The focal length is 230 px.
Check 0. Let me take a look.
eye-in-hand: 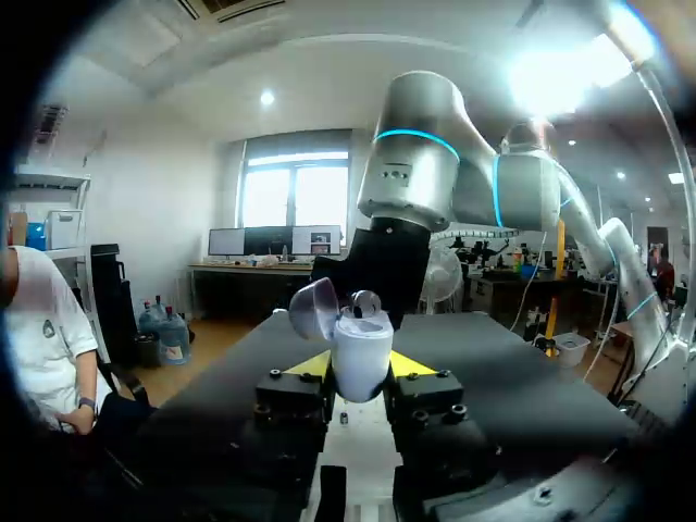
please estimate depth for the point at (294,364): Depth: 37.9 cm.
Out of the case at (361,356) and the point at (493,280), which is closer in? The case at (361,356) is closest.
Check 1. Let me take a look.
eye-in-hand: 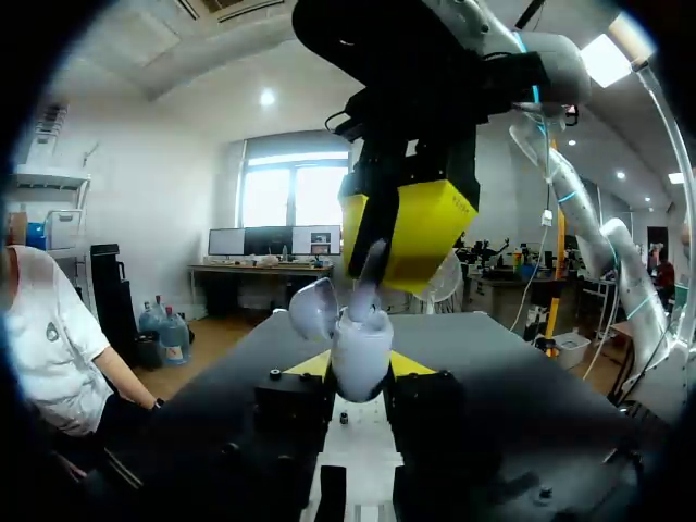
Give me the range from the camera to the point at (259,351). Roughly 41.5 cm.
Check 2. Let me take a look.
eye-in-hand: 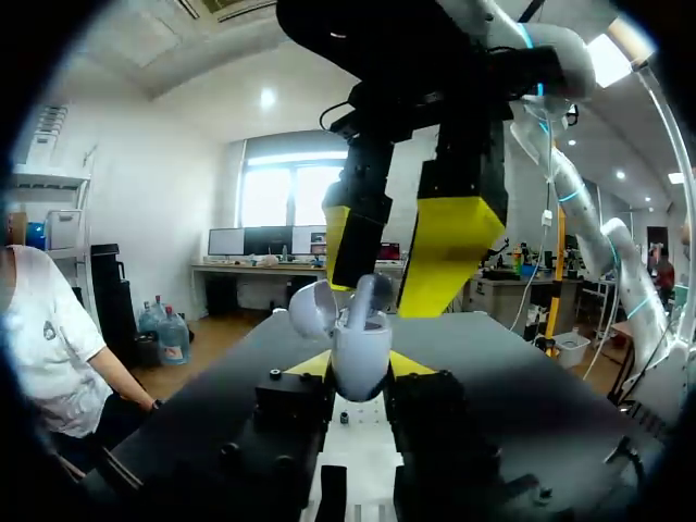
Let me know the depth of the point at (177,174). 189.3 cm or so.
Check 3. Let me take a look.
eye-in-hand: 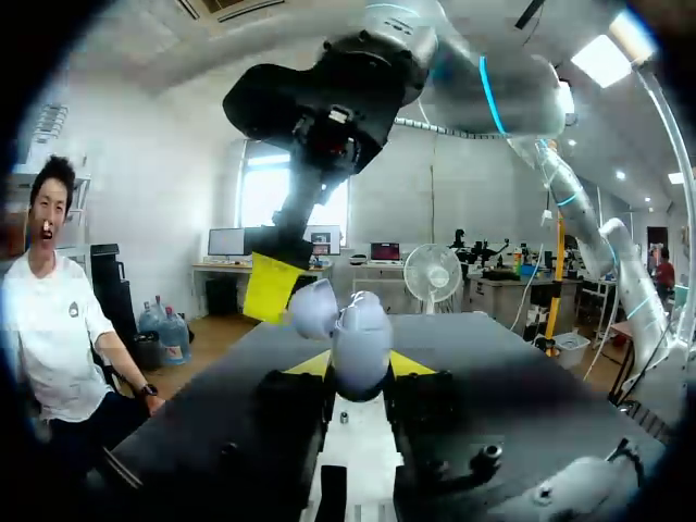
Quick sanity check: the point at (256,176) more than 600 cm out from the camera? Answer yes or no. no
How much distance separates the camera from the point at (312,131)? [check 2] 277.4 cm.
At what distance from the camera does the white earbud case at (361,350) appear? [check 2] Estimated at 9.1 cm.
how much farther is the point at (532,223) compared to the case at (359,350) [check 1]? 248.7 cm, approximately.
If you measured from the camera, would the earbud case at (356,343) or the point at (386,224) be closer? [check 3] Looks like the earbud case at (356,343).
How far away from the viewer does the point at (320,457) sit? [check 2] About 16.9 cm from the camera.
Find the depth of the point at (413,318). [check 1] Around 65.9 cm.
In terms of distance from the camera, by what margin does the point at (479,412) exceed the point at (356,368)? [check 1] Roughly 13.9 cm farther from the camera.
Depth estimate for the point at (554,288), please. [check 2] About 134.6 cm.
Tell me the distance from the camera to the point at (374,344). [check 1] The depth is 8.9 cm.
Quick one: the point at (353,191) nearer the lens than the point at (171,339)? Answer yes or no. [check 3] no
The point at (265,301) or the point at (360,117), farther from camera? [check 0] Farther: the point at (265,301)
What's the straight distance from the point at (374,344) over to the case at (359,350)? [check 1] That's roughly 0.7 cm.
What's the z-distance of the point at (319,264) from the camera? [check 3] 234.1 cm, roughly.
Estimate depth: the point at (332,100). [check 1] Depth: 207.2 cm.
